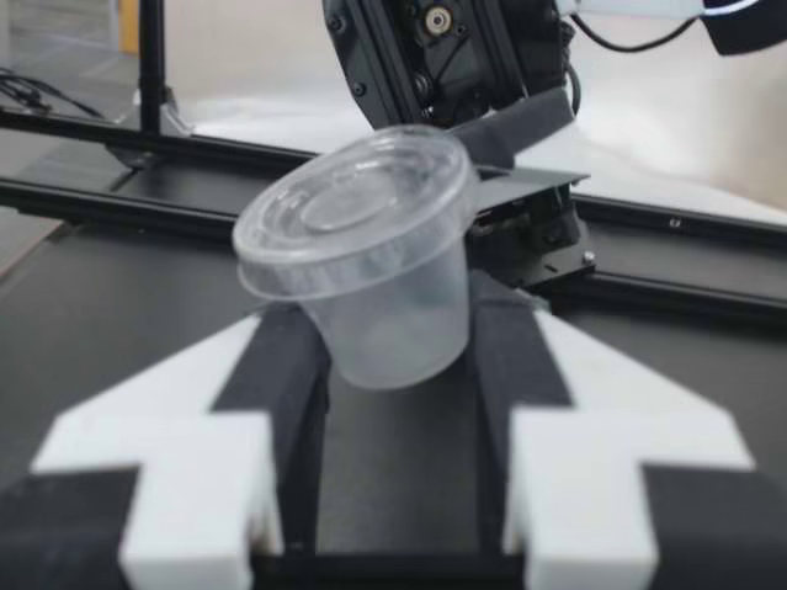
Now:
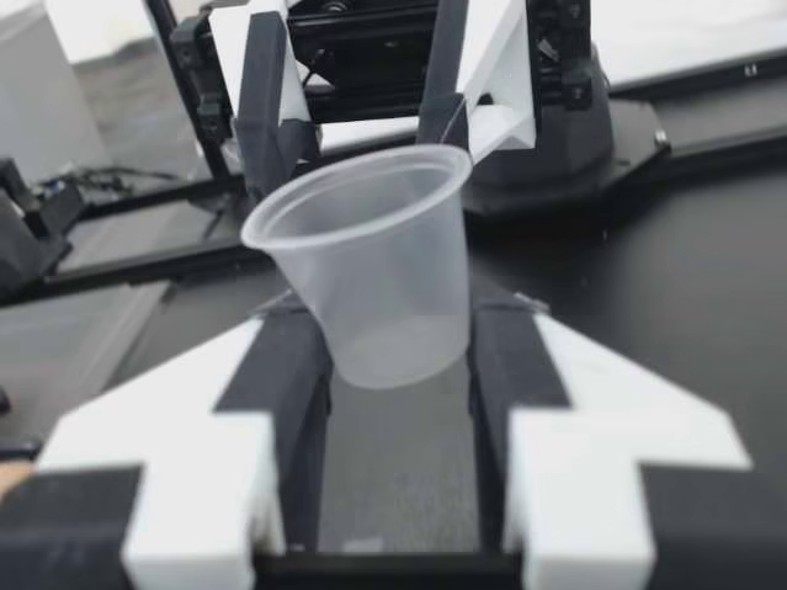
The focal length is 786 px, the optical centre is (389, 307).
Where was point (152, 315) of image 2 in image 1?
[32, 251]
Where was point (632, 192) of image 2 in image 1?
[547, 297]
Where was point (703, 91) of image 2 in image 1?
[629, 226]
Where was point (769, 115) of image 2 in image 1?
[680, 269]
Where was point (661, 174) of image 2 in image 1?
[579, 290]
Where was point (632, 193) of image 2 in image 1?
[547, 298]
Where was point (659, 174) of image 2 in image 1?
[577, 289]
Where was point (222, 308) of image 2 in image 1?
[116, 269]
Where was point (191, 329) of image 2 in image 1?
[77, 280]
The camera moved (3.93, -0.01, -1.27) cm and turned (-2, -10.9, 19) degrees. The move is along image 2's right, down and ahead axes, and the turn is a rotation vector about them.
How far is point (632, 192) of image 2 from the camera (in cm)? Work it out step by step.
Same point in image 1: (547, 297)
Lens distortion: small
With the camera's turn undone = (547, 297) rotated by (2, 10.9, -19) degrees = (691, 189)
Disparity in x = 691 - 632 = 59 px
Pixels from centre = 691 - 389 = 302 px
Depth = (focal length × move right - pixels from centre × move ahead) / disparity = (786 × 3.93 - 302 × (-1.27)) / 59 = (3088.98 - (-383.54)) / 59 = 3472.52 / 59 = 58.9 cm
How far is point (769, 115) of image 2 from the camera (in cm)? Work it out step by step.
Same point in image 1: (680, 269)
Lens distortion: small
With the camera's turn undone = (680, 269) rotated by (2, 10.9, -19) degrees = (827, 109)
Disparity in x = 827 - 769 = 58 px
Pixels from centre = 827 - 389 = 438 px
Depth = (focal length × move right - pixels from centre × move ahead) / disparity = (786 × 3.93 - 438 × (-1.27)) / 58 = (3088.98 - (-556.26)) / 58 = 3645.24 / 58 = 62.8 cm
